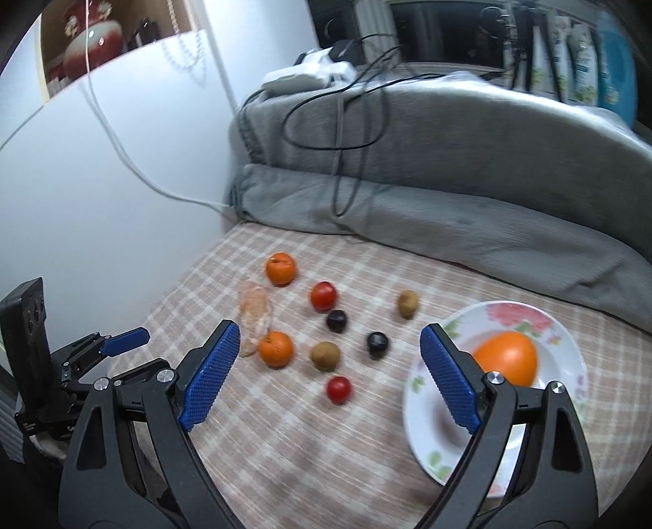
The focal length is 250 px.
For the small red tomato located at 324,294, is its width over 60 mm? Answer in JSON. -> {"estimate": false}
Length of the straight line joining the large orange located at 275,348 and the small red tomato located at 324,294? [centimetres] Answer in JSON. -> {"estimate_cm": 8.0}
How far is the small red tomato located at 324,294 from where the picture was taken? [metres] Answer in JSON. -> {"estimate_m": 0.272}
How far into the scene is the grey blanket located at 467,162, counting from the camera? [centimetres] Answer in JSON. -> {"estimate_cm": 24.4}
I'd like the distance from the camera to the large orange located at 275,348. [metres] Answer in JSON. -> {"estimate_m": 0.230}
